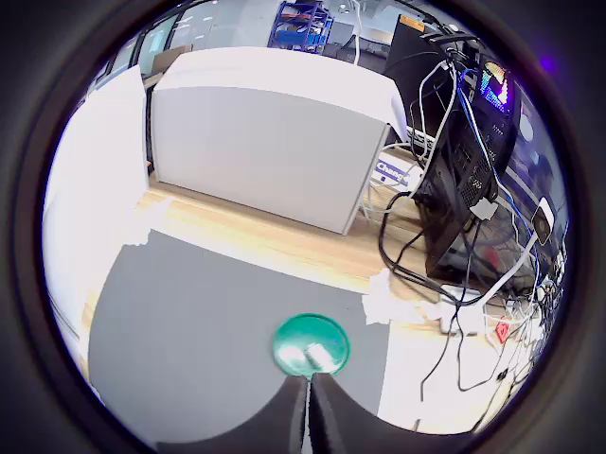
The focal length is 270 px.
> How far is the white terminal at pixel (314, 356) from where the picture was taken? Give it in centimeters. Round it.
Roughly 26 centimeters
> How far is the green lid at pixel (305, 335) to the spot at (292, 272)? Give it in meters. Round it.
Roughly 0.09 meters
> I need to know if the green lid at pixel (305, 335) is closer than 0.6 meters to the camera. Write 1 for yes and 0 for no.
1
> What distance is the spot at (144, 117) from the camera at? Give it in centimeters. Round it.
Roughly 29 centimeters
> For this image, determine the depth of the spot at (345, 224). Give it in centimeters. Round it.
Roughly 38 centimeters
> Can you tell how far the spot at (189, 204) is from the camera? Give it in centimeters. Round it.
Roughly 38 centimeters
